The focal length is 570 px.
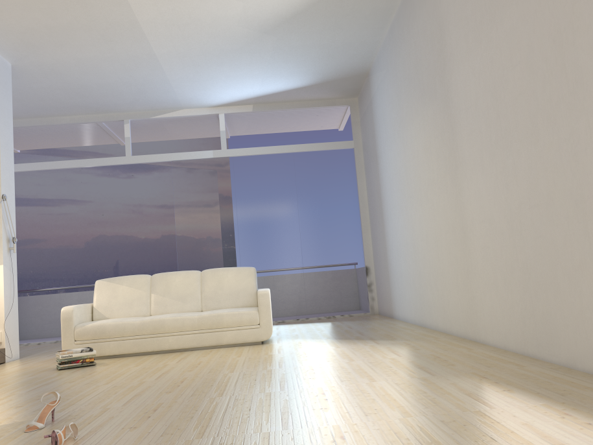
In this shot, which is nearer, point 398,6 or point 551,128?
point 551,128

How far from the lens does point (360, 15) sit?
258 inches

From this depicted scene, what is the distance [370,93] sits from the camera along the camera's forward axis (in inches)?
332

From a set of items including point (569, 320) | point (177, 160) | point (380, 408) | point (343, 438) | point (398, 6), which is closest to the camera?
point (343, 438)

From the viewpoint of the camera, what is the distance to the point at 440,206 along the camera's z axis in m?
5.42

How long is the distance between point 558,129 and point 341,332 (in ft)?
13.1

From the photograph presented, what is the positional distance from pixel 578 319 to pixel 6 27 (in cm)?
617

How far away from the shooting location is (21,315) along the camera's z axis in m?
10.1

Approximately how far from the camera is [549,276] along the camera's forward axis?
3368 mm

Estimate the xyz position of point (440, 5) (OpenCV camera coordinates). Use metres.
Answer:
(1.25, -1.88, 4.95)

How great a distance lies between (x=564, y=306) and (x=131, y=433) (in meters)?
2.38

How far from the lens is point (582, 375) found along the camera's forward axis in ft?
9.83

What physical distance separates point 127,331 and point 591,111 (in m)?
4.79

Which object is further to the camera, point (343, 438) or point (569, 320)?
point (569, 320)

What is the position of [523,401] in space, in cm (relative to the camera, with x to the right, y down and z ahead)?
(100, 79, 253)

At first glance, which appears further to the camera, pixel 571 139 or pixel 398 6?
pixel 398 6

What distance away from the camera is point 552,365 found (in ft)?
11.0

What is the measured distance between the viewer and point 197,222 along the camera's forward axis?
9.30m

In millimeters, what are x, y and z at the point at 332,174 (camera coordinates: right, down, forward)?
(588, -786, 9457)

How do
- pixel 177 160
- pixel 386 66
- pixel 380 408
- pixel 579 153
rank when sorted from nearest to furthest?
pixel 380 408 < pixel 579 153 < pixel 386 66 < pixel 177 160

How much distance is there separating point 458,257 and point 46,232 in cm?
1079

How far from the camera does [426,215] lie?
5.91 meters

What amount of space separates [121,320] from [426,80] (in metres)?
3.94
